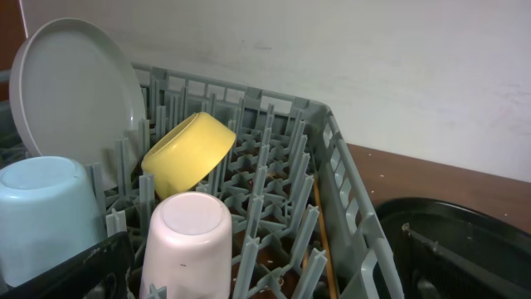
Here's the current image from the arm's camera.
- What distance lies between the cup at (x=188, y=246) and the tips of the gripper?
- 103 mm
